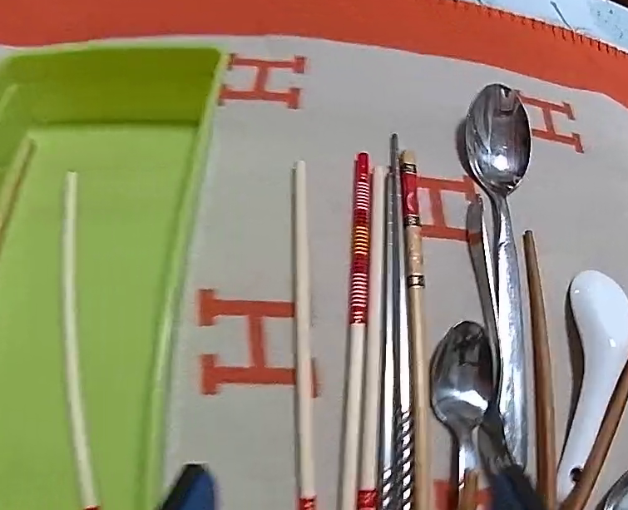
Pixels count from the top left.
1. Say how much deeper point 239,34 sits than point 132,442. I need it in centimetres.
Approximately 11.6 centimeters.
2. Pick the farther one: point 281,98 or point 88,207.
Point 281,98.
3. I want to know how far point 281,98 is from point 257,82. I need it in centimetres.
Approximately 1.8 centimeters.
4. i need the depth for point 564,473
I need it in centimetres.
Approximately 18.6 centimeters.
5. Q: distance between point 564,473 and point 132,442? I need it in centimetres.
Approximately 18.0 centimeters.
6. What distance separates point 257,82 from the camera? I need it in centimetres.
Approximately 27.1 centimeters.
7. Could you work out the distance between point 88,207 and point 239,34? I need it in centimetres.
Approximately 14.3 centimeters.
